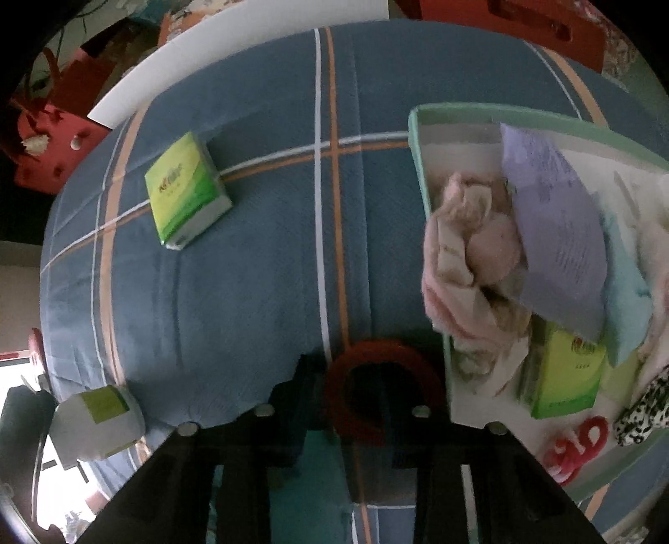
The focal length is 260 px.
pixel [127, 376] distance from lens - 0.157 metres
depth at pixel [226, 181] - 0.135 metres
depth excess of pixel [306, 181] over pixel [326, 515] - 0.045 metres
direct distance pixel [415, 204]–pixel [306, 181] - 0.058 metres
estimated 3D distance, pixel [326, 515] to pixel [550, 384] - 0.116 metres
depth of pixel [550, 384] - 0.082 metres
